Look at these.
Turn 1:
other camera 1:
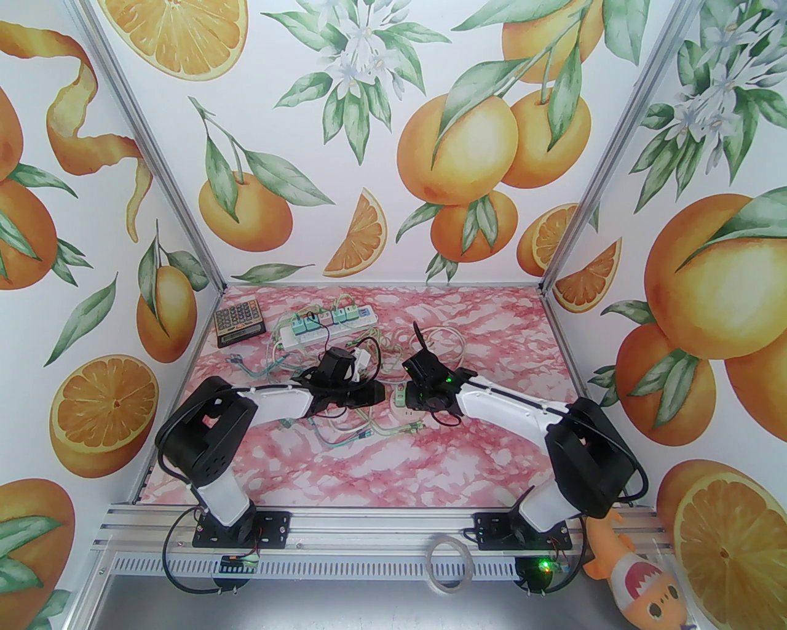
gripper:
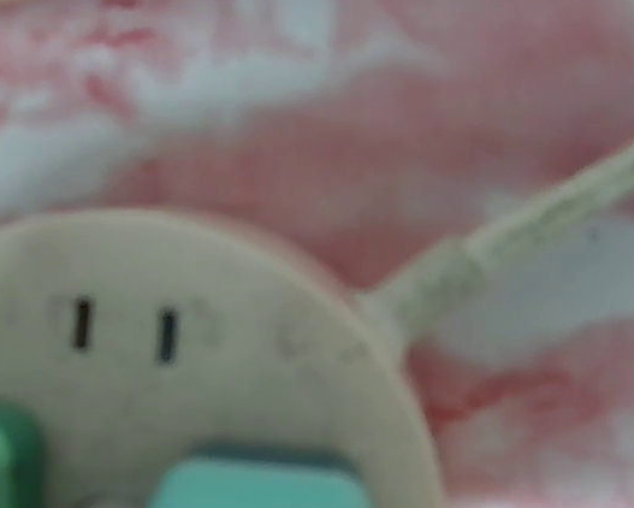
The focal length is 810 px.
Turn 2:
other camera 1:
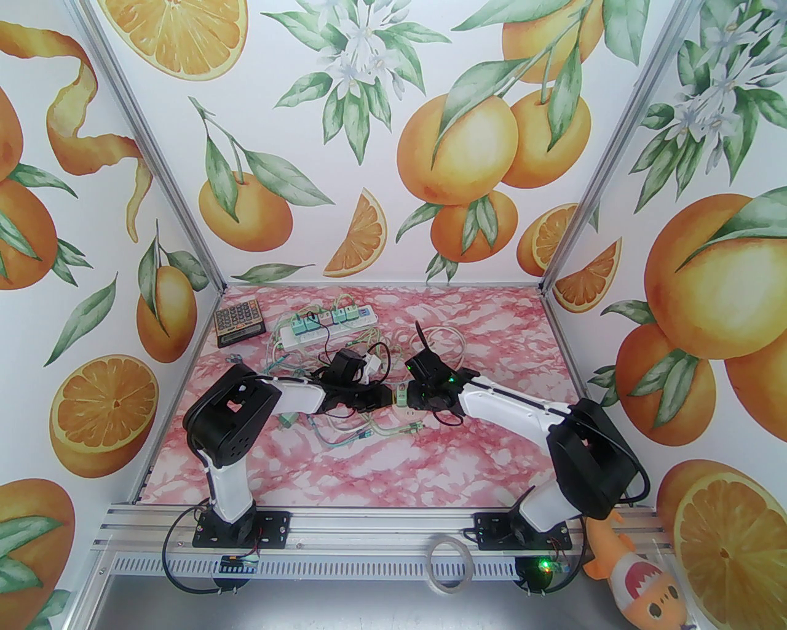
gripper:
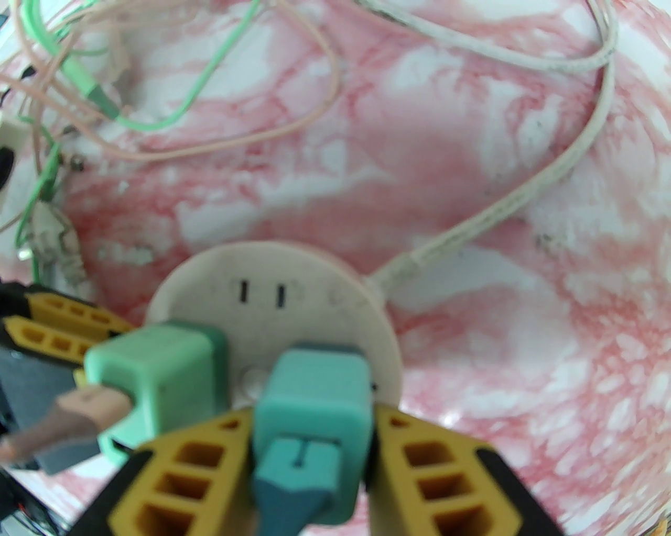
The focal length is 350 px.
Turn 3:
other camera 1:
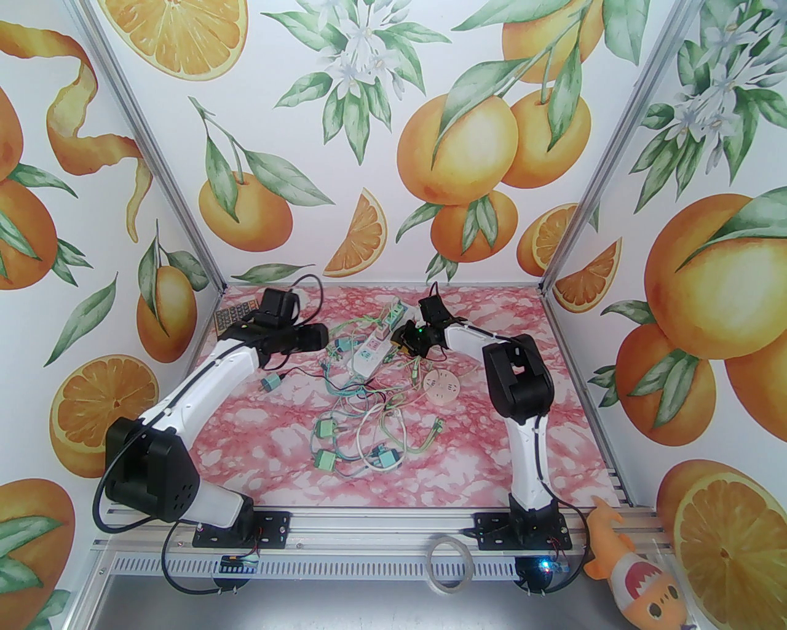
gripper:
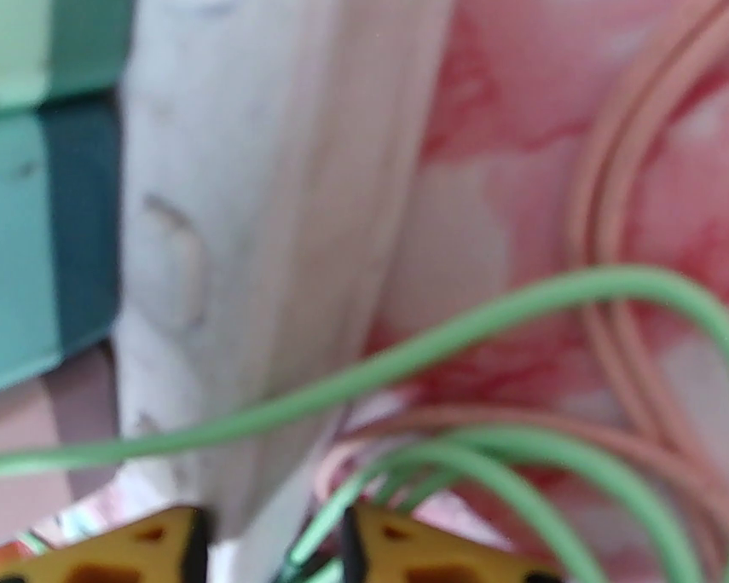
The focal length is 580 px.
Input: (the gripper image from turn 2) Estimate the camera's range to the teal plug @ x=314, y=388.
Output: Depth: 7.5 cm.
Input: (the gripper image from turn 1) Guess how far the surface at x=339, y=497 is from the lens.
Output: It's roughly 8.9 cm from the lens.
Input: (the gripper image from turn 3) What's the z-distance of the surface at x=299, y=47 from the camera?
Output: That's 4.9 cm.
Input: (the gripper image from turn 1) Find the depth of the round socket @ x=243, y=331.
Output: That's 11.0 cm.
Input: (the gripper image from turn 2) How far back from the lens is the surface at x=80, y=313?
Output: Around 12.7 cm.
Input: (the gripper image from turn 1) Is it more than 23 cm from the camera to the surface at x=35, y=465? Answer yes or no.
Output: No.
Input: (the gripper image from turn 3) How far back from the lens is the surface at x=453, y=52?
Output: Looks like 7.1 cm.
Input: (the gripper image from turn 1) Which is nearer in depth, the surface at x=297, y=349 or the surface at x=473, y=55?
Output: The surface at x=297, y=349 is closest.
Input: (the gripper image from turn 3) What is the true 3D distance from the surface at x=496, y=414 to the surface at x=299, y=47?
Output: About 6.1 cm apart.
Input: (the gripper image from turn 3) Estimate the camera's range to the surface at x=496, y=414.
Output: That's 8.6 cm.
